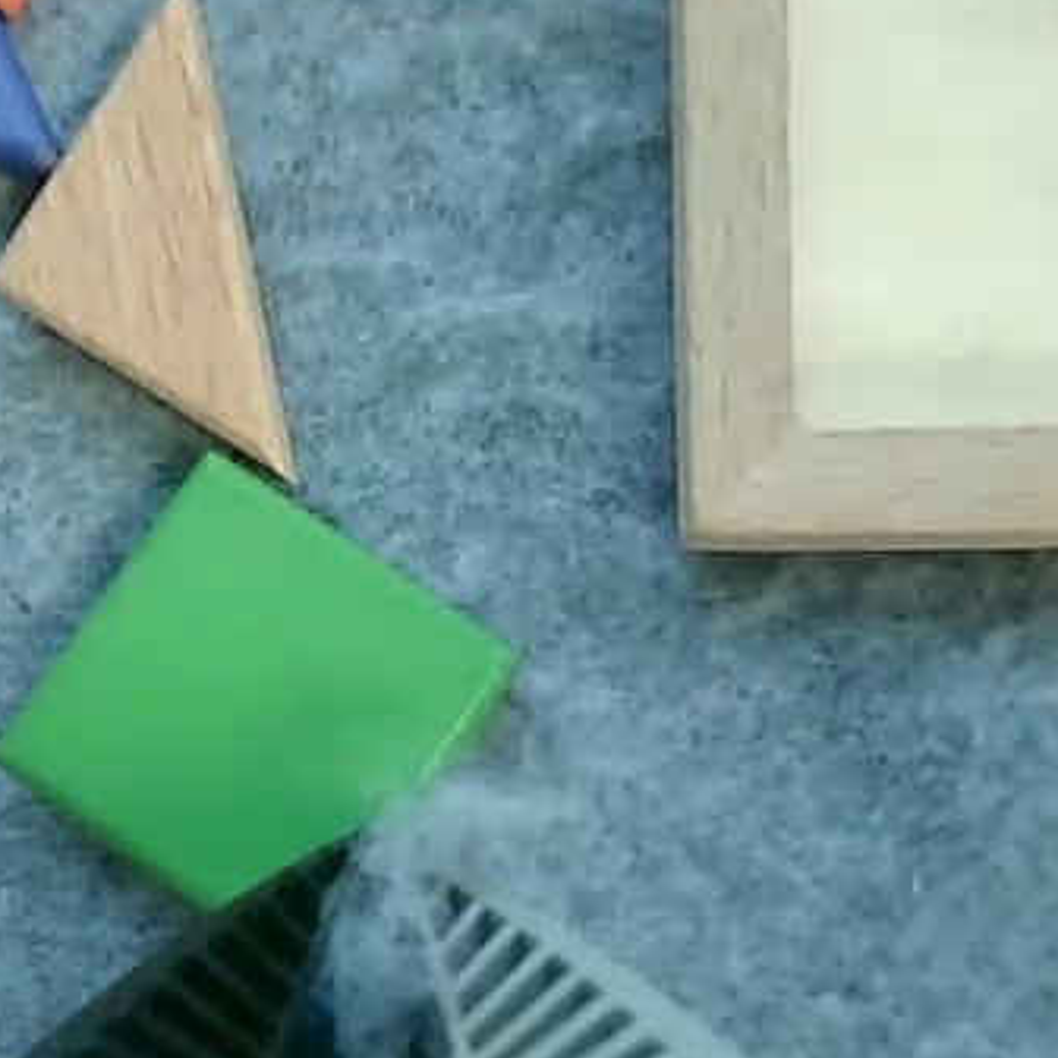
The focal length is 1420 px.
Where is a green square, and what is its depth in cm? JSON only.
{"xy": [253, 672], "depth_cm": 12.9}
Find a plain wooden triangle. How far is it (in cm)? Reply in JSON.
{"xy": [162, 237], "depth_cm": 13.4}
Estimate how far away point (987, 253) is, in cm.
13.6
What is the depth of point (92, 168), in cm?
13.5
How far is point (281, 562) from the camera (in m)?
0.130
